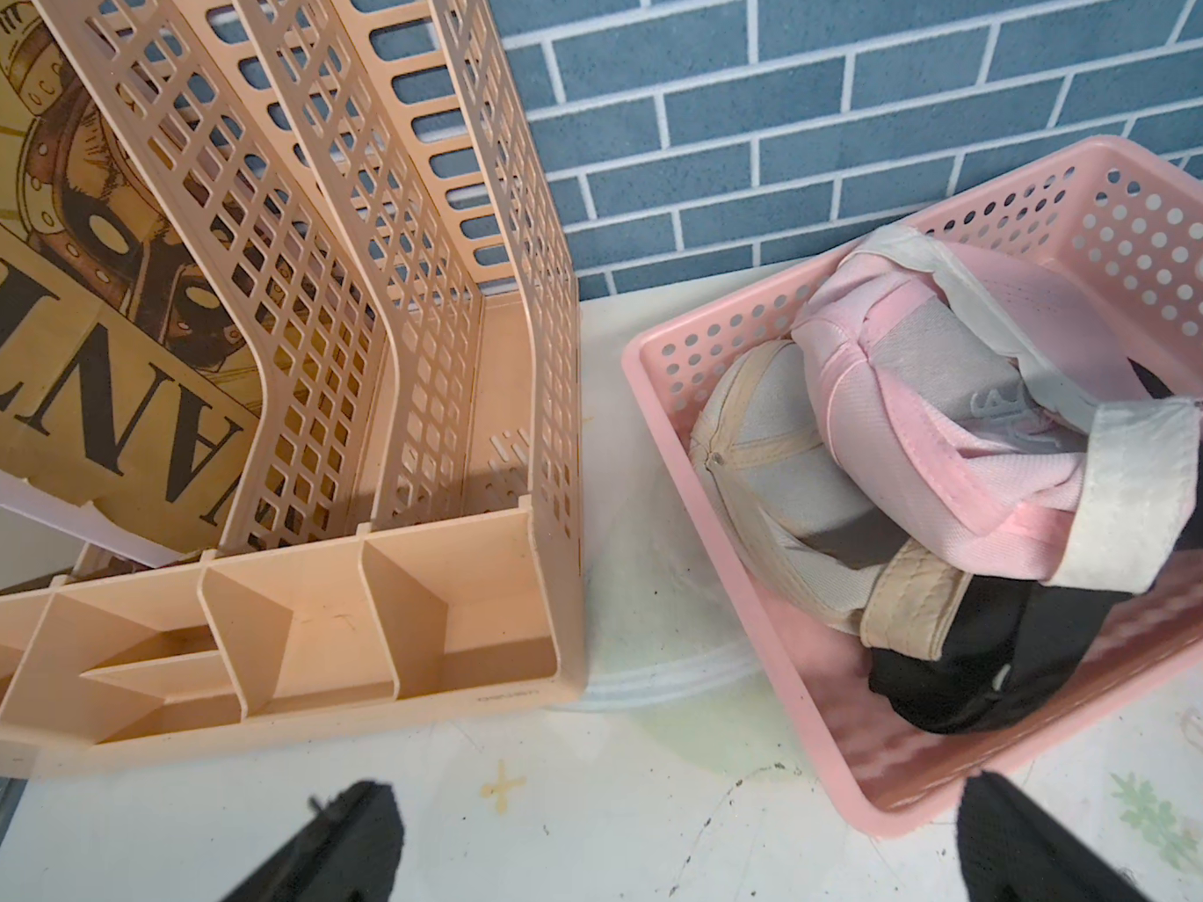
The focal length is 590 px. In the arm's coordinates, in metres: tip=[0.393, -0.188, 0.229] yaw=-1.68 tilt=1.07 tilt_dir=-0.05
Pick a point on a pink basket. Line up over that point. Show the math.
Pink basket: at (1102, 213)
Spot straight below the gripper: (726, 851)
Offset right in the picture: about 0.263 m
Offset up in the picture: about 0.322 m
Picture right, in the arm's axes = (cos(yaw), sin(yaw)) = (cos(-1.68), sin(-1.68)) = (-0.109, -0.994)
Picture up, in the arm's axes = (-sin(yaw), cos(yaw)) = (0.994, -0.109)
Move = offset right * picture right + offset up * picture up = 0.263 * (-0.109, -0.994) + 0.322 * (0.994, -0.109) = (0.291, -0.297) m
New position = tip + move = (0.393, -0.188) + (0.291, -0.297) = (0.684, -0.485) m
Distance to move = sqrt(0.291^2 + (-0.297)^2) = 0.416 m
Lined up already (within 0.02 m)? 0.416 >= 0.02, so no
